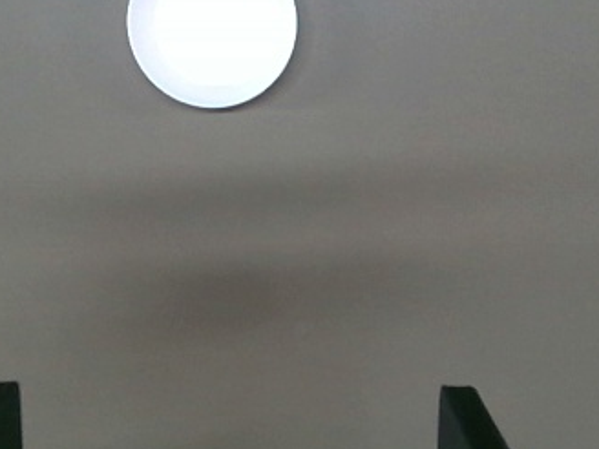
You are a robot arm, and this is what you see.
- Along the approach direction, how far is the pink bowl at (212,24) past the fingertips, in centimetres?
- 38.4 centimetres
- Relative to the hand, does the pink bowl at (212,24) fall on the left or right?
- left
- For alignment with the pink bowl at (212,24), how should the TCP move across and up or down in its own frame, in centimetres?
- left: 4.0 centimetres, up: 11.0 centimetres
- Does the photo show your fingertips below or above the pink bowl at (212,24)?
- below
